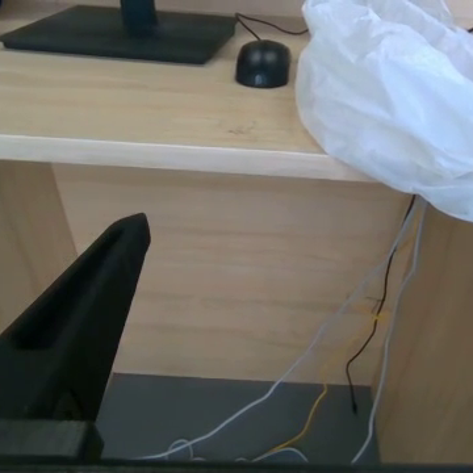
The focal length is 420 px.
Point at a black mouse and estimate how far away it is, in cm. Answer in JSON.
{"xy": [263, 67], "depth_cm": 39.4}
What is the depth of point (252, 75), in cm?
39.5
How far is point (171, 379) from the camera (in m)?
1.134
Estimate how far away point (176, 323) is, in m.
1.046
